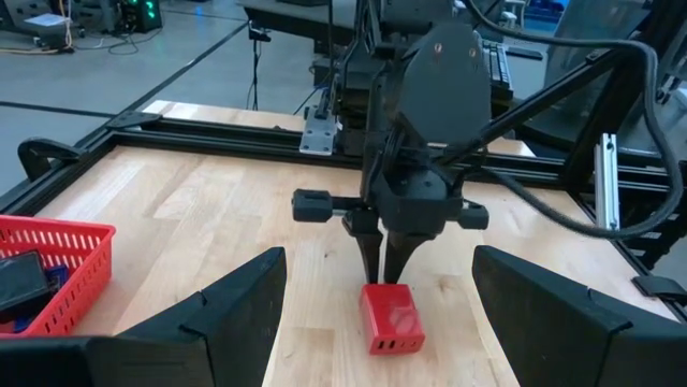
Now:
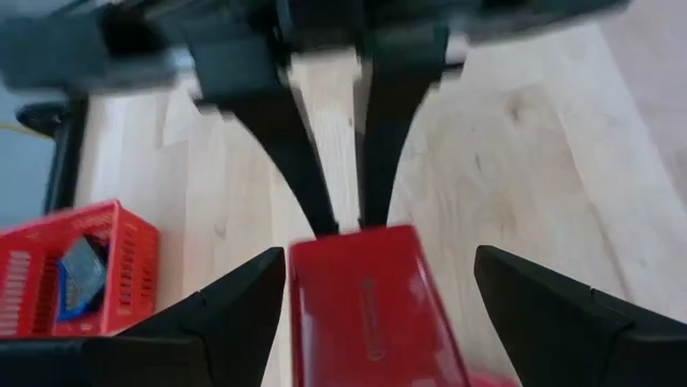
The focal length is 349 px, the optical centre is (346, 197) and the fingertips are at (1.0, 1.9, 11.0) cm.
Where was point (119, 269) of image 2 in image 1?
[70, 291]
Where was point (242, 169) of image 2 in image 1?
[221, 259]
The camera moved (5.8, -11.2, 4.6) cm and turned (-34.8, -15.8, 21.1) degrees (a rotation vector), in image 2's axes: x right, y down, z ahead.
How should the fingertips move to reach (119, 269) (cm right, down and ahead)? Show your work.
Same point in image 1: (70, 291)
Lens distortion: small
With the camera's turn undone = (70, 291) rotated by (34.8, 15.8, -21.1) degrees = (214, 141)
Parallax in y = 141 - 269 = -128 px
Pixels from centre = 141 - 197 = -56 px
Depth = (focal length * move down - pixels from centre * move ahead) / parallax = (349 * (-11.2) - (-56) * 4.6) / (-128) = (-3908.8 - (-257.6)) / (-128) = -3651.2 / (-128) = 28.5 cm
Right of the camera: about -18.7 cm
Down from the camera: about 5.9 cm
Offset = (right, down, depth) - fingertips = (-18.7, 5.9, 28.5) - (1.0, 1.9, 11.0) = (-19.7, 4.0, 17.5) cm
Would closing now pinch that exact spot? no
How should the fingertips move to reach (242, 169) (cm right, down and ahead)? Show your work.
Same point in image 1: (221, 259)
Lens distortion: small
With the camera's turn undone = (221, 259) rotated by (34.8, 15.8, -21.1) degrees = (309, 68)
Parallax in y = 68 - 169 = -101 px
Pixels from centre = 68 - 197 = -129 px
Depth = (focal length * move down - pixels from centre * move ahead) / parallax = (349 * (-11.2) - (-129) * 4.6) / (-101) = (-3908.8 - (-593.4)) / (-101) = -3315.4 / (-101) = 32.8 cm
Right of the camera = (x - centre x) * depth / focal length = (242 - 346) * 32.8 / 349 = -9.8 cm
Down from the camera = (y - centre y) * depth / focal length = (169 - 197) * 32.8 / 349 = -2.6 cm
Offset = (right, down, depth) - fingertips = (-9.8, -2.6, 32.8) - (1.0, 1.9, 11.0) = (-10.8, -4.5, 21.8) cm
Would closing now pinch that exact spot? no
